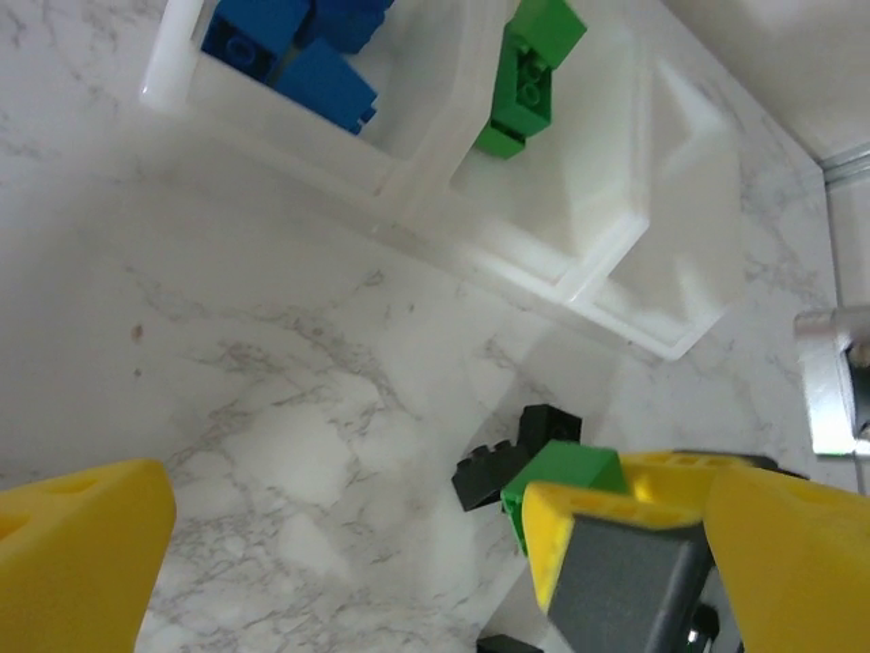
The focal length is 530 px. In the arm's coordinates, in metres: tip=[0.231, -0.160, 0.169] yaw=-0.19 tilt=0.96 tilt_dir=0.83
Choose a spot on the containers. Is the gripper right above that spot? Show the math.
Containers: at (409, 182)
Going straight down, the gripper lands at: (209, 471)
Gap right in the picture ~ 0.064 m
Gap up in the picture ~ 0.133 m
Picture right, in the arm's axes = (cos(yaw), sin(yaw)) = (cos(-0.19), sin(-0.19)) = (0.982, -0.189)
Picture up, in the arm's axes = (-sin(yaw), cos(yaw)) = (0.189, 0.982)
Move = gap right * picture right + gap up * picture up = 0.064 * (0.982, -0.189) + 0.133 * (0.189, 0.982) = (0.088, 0.119) m
New position = tip + move = (0.231, -0.160) + (0.088, 0.119) = (0.319, -0.041) m
Length of the move = sqrt(0.088**2 + 0.119**2) = 0.148 m
Lined up (within 0.02 m)? 0.148 >= 0.02, so no
